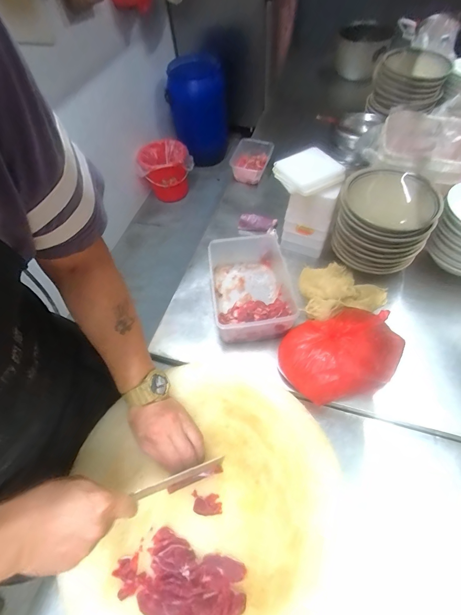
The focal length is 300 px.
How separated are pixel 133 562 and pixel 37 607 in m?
0.184

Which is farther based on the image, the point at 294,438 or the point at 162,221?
the point at 162,221

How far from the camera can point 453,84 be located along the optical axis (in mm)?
870

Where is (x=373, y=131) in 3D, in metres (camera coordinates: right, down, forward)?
(0.374, -0.461, 0.780)

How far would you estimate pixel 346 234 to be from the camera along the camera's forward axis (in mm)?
668

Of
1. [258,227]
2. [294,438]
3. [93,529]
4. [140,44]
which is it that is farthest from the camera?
[140,44]

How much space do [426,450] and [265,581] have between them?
0.349 meters

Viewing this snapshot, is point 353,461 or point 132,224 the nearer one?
point 353,461

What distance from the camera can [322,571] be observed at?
402 millimetres

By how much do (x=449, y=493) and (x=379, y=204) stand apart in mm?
560

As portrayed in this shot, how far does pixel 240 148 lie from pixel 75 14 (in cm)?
93.3

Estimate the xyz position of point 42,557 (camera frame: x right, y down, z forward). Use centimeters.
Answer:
(-19.5, 25.9, 30.9)

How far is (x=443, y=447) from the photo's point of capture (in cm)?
52.8

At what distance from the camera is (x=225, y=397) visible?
53.3cm

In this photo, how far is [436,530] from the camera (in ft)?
1.603

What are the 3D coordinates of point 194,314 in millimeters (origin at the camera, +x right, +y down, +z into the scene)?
(-85, 17, 706)

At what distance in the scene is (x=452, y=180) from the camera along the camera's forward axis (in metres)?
0.666

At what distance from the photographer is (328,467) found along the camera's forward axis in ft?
1.513

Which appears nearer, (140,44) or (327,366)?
(327,366)

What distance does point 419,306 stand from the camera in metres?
0.700

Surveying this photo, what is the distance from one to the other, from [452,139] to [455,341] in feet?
1.595

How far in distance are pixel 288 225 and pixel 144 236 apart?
1.635 m

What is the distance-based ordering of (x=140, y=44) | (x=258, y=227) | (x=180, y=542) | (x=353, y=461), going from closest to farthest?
(x=180, y=542), (x=353, y=461), (x=258, y=227), (x=140, y=44)
